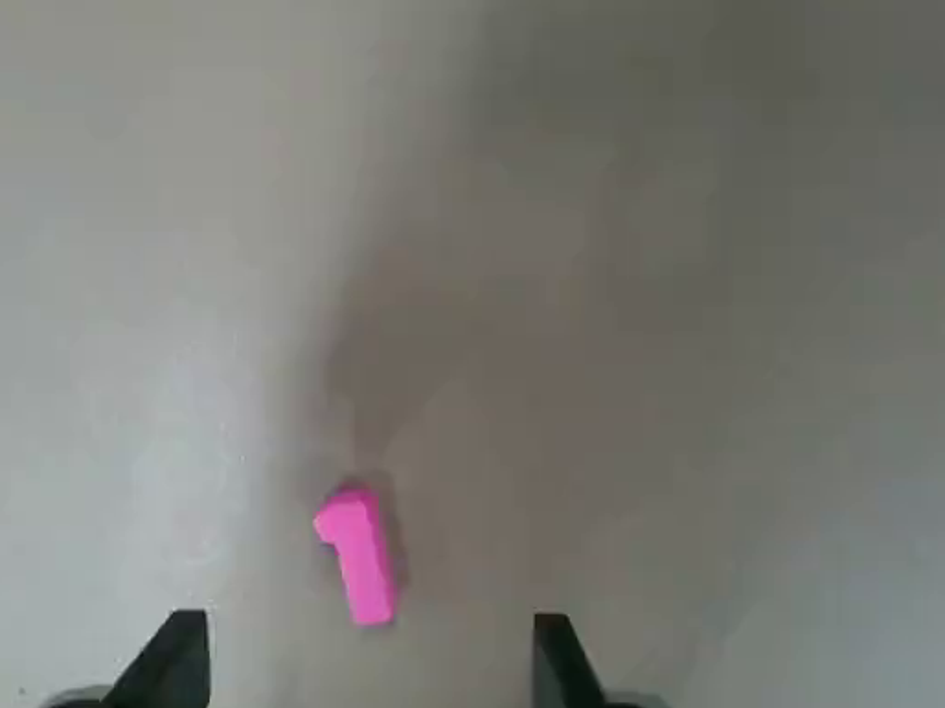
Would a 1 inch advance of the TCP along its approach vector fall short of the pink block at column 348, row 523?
yes

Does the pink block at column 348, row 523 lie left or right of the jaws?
left

